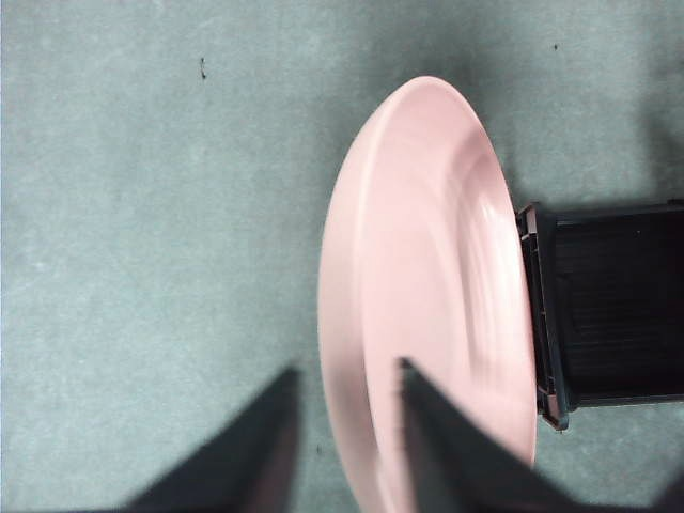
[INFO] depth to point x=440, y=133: 22.9 centimeters
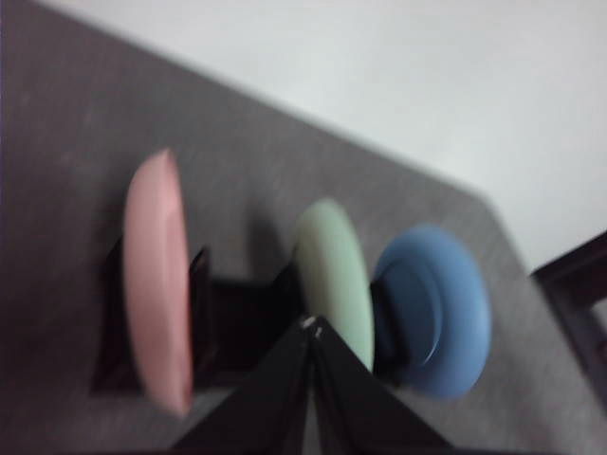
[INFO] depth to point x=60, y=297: 37.4 centimeters
